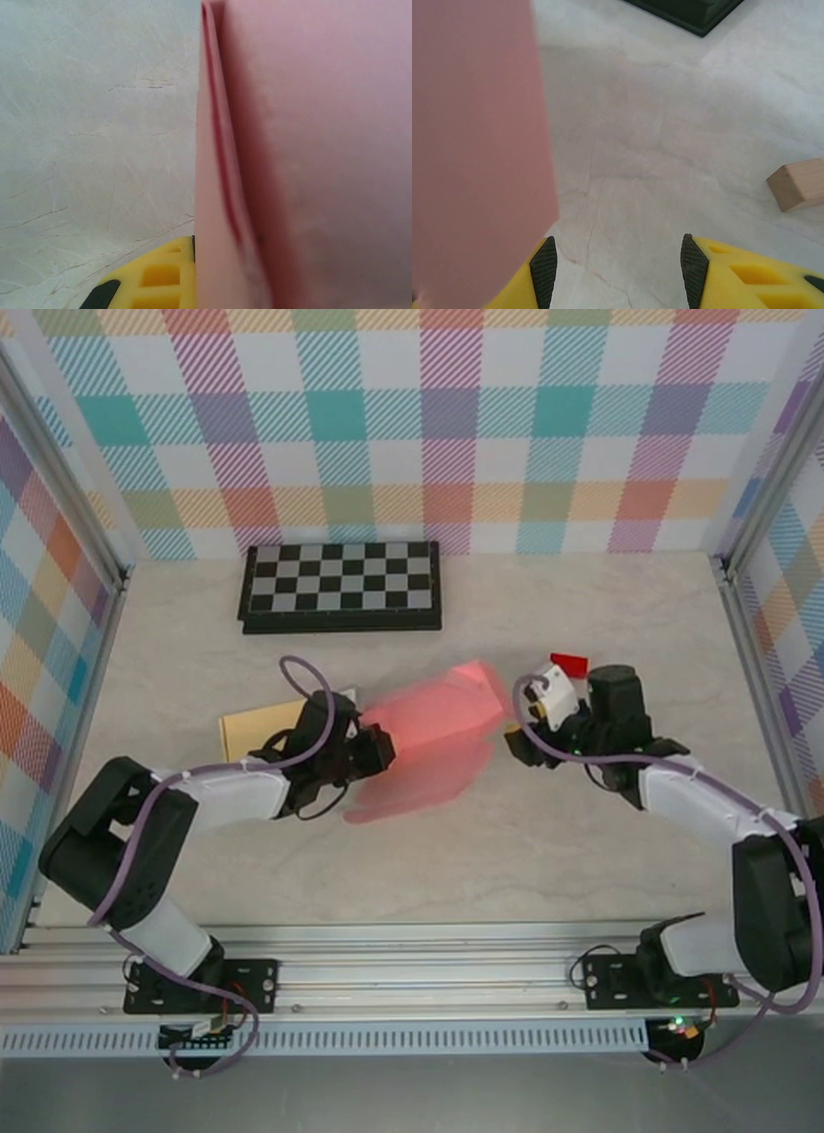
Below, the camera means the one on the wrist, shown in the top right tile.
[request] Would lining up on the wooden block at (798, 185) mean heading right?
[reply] yes
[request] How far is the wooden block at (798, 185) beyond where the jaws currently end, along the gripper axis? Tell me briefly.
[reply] Still 3.4 inches.
